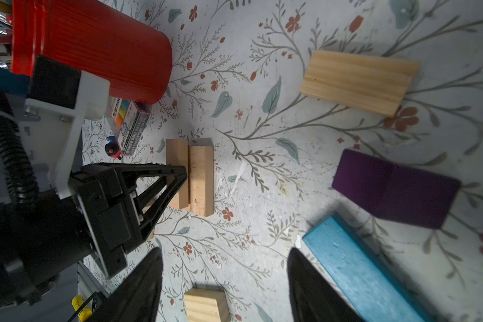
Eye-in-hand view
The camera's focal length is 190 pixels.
Which side of the gripper, from the camera's view, would a correct description put the purple block seen at (x=395, y=189) on, left or right? Answer in JSON.
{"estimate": "right"}
Which of the purple block seen at (x=395, y=189) or the pale pine brick seen at (x=358, y=82) survives longer if the picture is cropped upward from its bottom? Answer in JSON.
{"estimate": "the pale pine brick"}
If y grows downward from the top of the photo, does the purple block seen at (x=395, y=189) have a bigger y than the pale pine brick seen at (x=358, y=82)? Answer in JSON.
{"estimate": "yes"}
